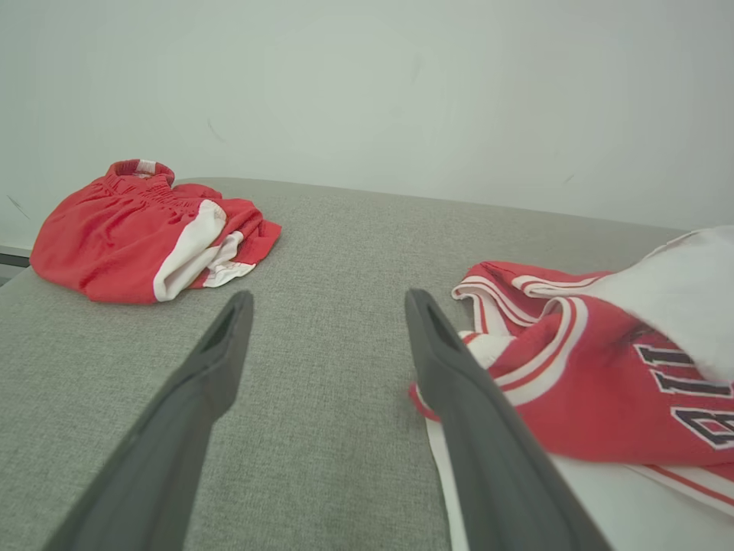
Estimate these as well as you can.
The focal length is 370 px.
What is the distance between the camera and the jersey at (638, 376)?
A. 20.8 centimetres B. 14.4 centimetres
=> A
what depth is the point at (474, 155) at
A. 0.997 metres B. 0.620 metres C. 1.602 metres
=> B
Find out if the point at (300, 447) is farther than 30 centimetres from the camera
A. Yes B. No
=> B
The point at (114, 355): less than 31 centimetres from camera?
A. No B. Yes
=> B
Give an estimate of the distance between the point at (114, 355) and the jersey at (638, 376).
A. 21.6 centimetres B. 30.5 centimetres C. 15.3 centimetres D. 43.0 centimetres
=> B
